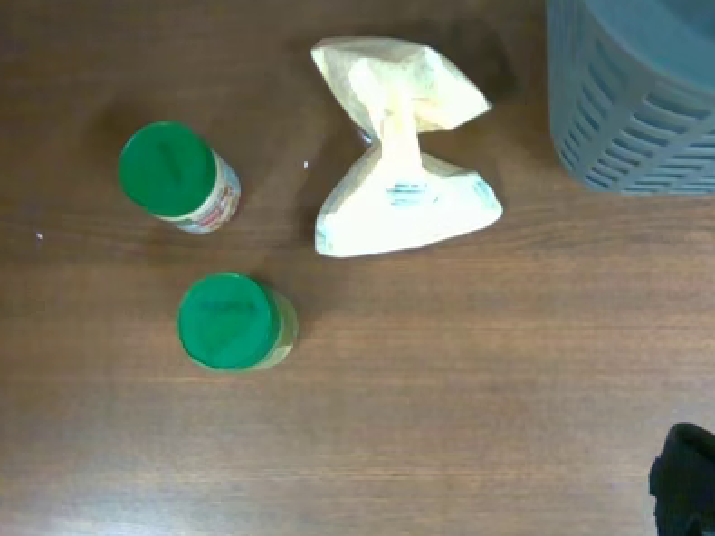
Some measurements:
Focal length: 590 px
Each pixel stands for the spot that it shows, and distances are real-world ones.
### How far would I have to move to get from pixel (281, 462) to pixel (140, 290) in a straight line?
around 184 mm

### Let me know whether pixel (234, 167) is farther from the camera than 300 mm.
yes

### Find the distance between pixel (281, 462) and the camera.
around 455 mm

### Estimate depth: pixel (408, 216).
around 427 mm

